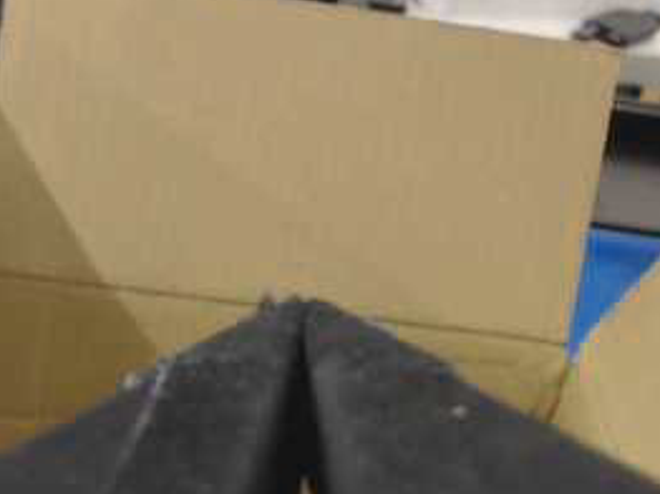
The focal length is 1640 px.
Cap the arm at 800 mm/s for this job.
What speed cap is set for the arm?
The arm is capped at 800 mm/s.
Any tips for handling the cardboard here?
Grip gently so it doesn't crush or crease
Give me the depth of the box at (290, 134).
Approx. 45.7 cm.
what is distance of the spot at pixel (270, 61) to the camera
Approx. 44.8 cm.
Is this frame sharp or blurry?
Blurry, low resolution
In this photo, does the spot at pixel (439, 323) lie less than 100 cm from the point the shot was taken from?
Yes.
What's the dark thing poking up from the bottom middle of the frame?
Dark gripper fingers
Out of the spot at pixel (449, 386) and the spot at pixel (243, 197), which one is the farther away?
The spot at pixel (243, 197).
